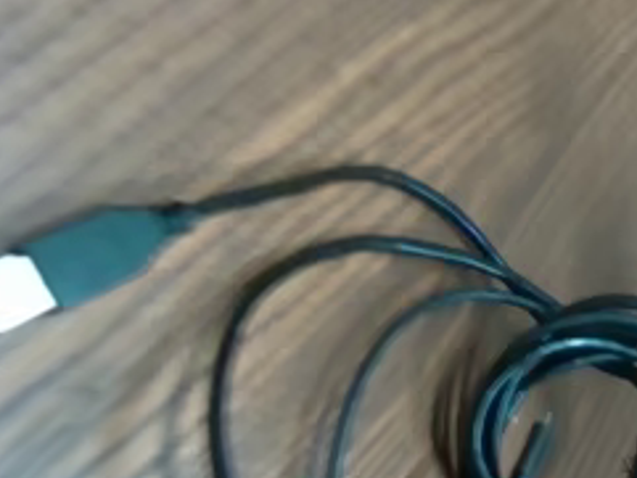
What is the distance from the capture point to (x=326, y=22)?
0.808ft

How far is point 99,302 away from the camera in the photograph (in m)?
0.20

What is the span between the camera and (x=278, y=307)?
0.763 ft

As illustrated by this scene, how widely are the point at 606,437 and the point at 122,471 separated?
0.22 metres

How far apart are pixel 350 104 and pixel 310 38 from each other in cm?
2.2

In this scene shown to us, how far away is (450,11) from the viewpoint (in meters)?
0.28

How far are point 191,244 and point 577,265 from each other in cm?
17.7

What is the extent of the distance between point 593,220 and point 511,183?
0.06 meters

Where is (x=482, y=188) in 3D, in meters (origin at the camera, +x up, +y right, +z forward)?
(0.017, 0.057, 0.292)

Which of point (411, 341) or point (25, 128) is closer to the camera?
point (25, 128)

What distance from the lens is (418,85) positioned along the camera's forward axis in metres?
0.27

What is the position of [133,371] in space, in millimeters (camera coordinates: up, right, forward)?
(-30, -40, 205)

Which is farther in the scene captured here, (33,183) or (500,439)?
(500,439)

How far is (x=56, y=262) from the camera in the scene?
0.19m

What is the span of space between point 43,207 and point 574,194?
0.21 m

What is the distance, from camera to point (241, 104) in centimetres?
22.7

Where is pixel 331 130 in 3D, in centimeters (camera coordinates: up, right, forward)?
(3.0, 0.5, 24.6)

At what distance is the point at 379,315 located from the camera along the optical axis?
0.845 feet

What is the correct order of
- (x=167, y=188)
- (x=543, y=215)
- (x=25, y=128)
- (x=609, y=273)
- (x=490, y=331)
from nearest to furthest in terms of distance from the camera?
(x=25, y=128) < (x=167, y=188) < (x=490, y=331) < (x=543, y=215) < (x=609, y=273)

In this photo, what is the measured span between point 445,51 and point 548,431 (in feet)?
0.48

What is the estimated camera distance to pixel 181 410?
0.21 m

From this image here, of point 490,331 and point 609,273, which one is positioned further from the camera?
point 609,273

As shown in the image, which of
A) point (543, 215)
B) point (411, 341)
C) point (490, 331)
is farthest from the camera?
point (543, 215)
